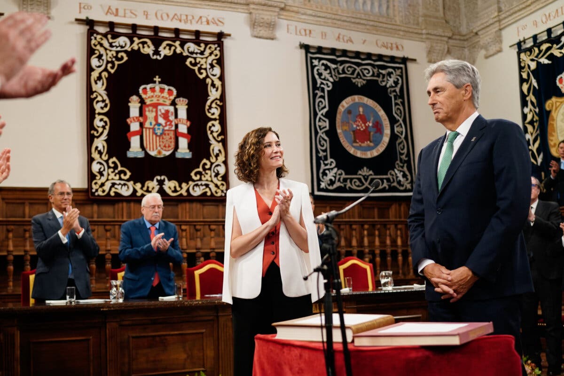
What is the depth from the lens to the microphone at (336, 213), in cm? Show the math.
Edges: (316, 224), (380, 183)
Physical span across the line of sight ≈ 20.0 cm
Span in the image = √((380 - 316)² + (224 - 183)²) = 76 px
Focal length ≈ 590 px
Depth = focal length × physical span / span in the image = 590 × 20.0 / 76 = 155.3 cm
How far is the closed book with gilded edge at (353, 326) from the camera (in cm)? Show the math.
Edges: (273, 323), (394, 323)
Physical span across the line of sight ≈ 30.4 cm
Span in the image = 394 - 273 = 121 px
Depth = focal length × physical span / span in the image = 590 × 30.4 / 121 = 148.2 cm
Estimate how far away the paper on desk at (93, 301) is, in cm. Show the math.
Edges: (76, 302), (110, 300)
Physical span across the line of sight ≈ 24.5 cm
Span in the image = √((110 - 76)² + (302 - 300)²) = 34 px
Depth = focal length × physical span / span in the image = 590 × 24.5 / 34 = 425.1 cm
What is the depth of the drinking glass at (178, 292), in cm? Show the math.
Edges: (178, 283), (179, 300)
Physical span across the line of sight ≈ 13.2 cm
Span in the image = √((179 - 178)² + (300 - 283)²) = 17 px
Depth = focal length × physical span / span in the image = 590 × 13.2 / 17 = 458.1 cm
